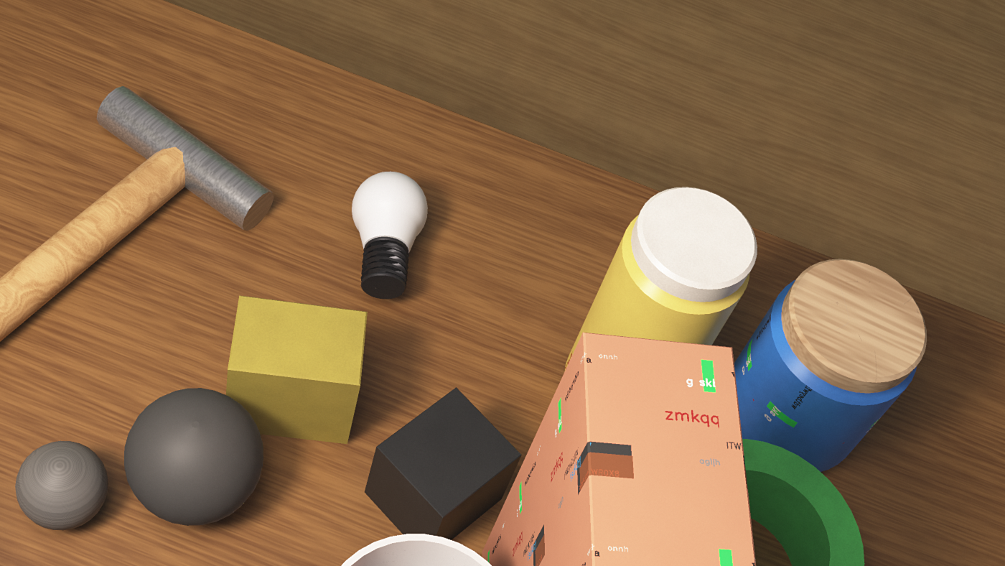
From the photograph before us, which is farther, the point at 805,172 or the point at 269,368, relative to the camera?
the point at 805,172

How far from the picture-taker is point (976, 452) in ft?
2.704

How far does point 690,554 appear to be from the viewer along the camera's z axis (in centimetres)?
50.7

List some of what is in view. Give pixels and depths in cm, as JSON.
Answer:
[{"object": "ball", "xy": [193, 456], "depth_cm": 66.0}, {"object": "bulb", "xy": [388, 230], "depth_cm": 78.7}]

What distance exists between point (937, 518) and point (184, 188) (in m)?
0.467

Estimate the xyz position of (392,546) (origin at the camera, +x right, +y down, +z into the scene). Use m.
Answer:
(-0.047, 0.113, 0.608)

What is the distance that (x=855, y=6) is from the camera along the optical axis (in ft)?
7.017

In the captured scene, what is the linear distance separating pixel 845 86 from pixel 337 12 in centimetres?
73.3

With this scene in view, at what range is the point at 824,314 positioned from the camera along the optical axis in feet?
2.374

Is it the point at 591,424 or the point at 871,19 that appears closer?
the point at 591,424

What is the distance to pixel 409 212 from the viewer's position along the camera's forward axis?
795 mm

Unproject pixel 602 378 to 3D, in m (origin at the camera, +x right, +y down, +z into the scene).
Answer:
(0.038, 0.036, 0.541)

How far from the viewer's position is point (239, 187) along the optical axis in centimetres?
79.4

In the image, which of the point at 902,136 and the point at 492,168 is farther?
the point at 902,136

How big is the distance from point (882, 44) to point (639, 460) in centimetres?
171.3

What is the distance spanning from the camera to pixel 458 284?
0.819 metres

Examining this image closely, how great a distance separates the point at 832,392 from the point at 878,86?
142.7 cm

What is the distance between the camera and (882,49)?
209.9 centimetres
